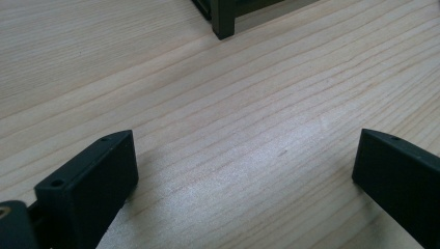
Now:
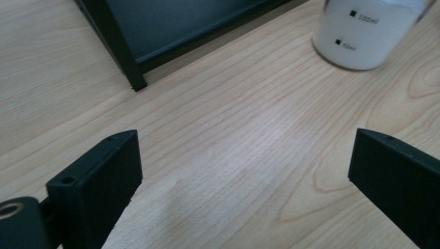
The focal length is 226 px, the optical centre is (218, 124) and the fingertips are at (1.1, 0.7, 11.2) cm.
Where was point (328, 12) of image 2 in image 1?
out of view
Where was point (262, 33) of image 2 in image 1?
out of view
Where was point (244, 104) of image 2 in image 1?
[358, 69]
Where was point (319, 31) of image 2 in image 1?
out of view
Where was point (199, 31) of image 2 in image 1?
out of view
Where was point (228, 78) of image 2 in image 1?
[335, 36]
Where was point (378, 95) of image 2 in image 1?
out of view
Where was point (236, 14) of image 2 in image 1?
out of view
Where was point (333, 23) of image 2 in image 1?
out of view
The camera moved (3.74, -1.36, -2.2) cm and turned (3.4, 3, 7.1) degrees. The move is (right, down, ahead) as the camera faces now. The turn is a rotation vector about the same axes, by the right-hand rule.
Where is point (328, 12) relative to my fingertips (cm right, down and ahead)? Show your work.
In image 1: out of view, so can't triangulate
Estimated depth ≈ 12.1 cm
Right of the camera = (x - centre x) * depth / focal length = (328 - 218) * 12.1 / 226 = 5.9 cm
Down from the camera = (y - centre y) * depth / focal length = (12 - 124) * 12.1 / 226 = -6.0 cm
Offset = (right, down, depth) - fingertips = (5.9, -6.0, 12.1) - (1.1, 0.7, 11.2) = (4.8, -6.7, 0.9) cm
If I closed now, would that point be between the fingertips? no
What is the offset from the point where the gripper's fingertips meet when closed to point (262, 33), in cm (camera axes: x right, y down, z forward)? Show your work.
In image 1: out of view, so can't triangulate
Estimated depth ≈ 15.0 cm
Right of the camera = (x - centre x) * depth / focal length = (262 - 218) * 15.0 / 226 = 2.9 cm
Down from the camera = (y - centre y) * depth / focal length = (33 - 124) * 15.0 / 226 = -6.0 cm
Offset = (right, down, depth) - fingertips = (2.9, -6.0, 15.0) - (1.1, 0.7, 11.2) = (1.8, -6.7, 3.8) cm
If I closed now, would that point be between the fingertips? no
